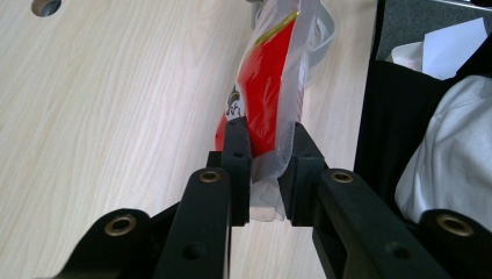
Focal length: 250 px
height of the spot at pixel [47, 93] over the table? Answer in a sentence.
It's 0 millimeters up.
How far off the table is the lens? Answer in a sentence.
It's 324 millimeters up.
